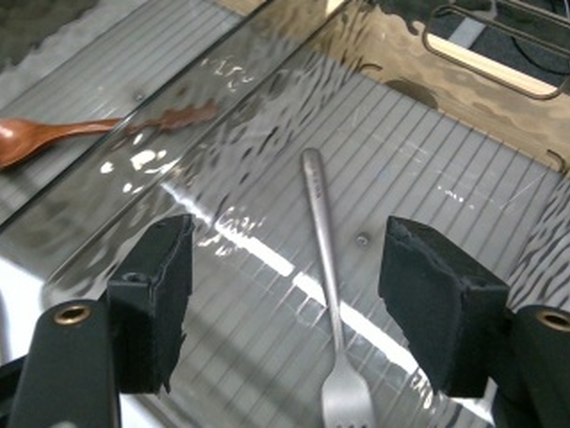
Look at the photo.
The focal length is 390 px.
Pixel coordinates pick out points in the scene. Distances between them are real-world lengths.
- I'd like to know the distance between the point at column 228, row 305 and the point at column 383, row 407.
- 9.0 cm
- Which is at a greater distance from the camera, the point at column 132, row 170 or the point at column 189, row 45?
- the point at column 189, row 45
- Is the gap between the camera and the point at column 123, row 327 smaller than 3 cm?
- no
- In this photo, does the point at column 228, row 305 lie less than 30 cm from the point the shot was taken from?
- yes
